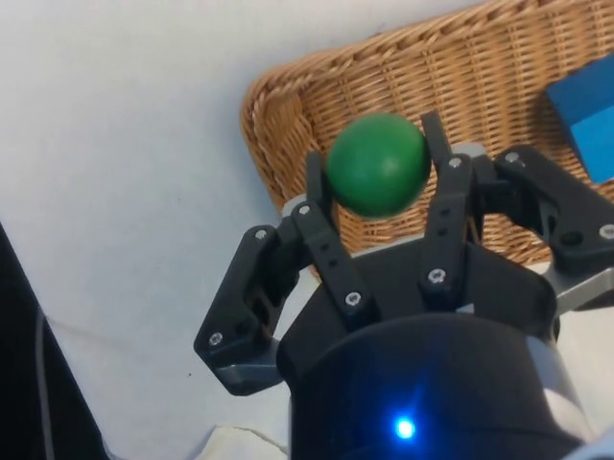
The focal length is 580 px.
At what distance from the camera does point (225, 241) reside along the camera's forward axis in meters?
0.48

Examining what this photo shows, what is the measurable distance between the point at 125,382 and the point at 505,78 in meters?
0.47

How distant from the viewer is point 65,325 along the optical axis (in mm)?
557

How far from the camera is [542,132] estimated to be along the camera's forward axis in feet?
1.29

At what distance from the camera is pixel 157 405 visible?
63.1cm

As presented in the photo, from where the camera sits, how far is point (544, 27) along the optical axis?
0.35 m

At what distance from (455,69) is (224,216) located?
0.681 ft

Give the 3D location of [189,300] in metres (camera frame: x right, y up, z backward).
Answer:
(-0.109, -0.055, -0.530)

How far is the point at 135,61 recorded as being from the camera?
39.2 centimetres

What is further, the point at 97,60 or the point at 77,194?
the point at 77,194

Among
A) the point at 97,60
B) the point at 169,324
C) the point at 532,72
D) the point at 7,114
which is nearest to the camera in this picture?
the point at 532,72

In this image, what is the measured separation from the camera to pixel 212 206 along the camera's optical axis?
463mm

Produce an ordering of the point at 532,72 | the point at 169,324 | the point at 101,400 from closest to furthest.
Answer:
1. the point at 532,72
2. the point at 169,324
3. the point at 101,400

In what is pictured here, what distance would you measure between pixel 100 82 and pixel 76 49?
25 mm

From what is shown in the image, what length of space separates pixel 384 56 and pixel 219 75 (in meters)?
0.13

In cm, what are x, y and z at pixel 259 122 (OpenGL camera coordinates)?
(-2.9, 6.8, -33.8)

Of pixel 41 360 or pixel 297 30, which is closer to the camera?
pixel 297 30

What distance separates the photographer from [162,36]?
0.38 metres

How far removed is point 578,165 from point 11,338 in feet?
1.95

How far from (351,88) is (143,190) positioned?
7.27 inches

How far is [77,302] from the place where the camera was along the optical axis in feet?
1.76

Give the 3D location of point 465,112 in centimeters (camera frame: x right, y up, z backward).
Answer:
(10.3, 8.4, -38.5)
